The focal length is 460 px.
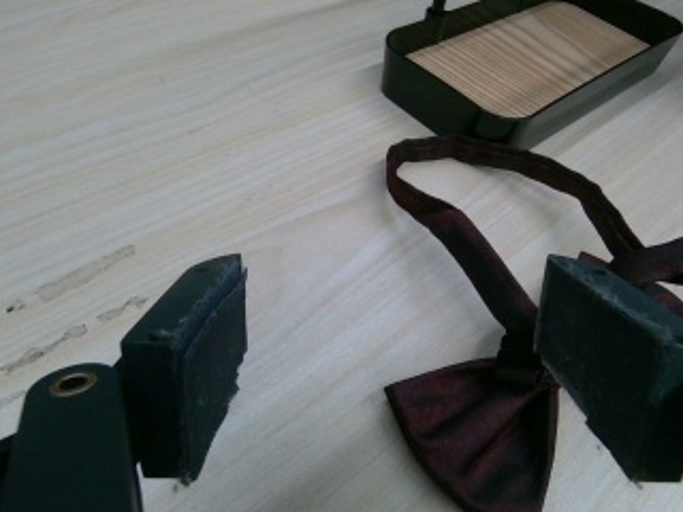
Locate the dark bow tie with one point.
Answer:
[477,427]

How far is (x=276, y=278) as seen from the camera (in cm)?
19.3

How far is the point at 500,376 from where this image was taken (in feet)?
0.51

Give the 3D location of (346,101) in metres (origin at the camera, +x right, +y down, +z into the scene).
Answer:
(0.003, -0.090, 0.270)

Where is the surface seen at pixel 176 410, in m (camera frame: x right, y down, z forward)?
(-0.025, 0.023, 0.070)

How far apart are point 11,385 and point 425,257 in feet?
0.53

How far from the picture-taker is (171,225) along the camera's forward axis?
0.21 meters

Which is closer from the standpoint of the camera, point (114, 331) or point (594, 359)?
point (594, 359)

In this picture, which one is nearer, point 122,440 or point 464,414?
point 122,440

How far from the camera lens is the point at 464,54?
29.3 centimetres

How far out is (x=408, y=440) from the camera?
0.501ft

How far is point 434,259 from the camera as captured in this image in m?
0.20

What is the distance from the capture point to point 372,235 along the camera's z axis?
21.0 centimetres

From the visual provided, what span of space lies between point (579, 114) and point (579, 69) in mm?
48

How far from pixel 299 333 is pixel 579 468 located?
0.11 meters

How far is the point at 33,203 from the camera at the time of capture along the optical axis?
208 millimetres

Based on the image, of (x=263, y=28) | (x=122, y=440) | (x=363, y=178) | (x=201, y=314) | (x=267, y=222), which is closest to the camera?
(x=122, y=440)

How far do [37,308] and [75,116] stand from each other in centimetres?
11.8
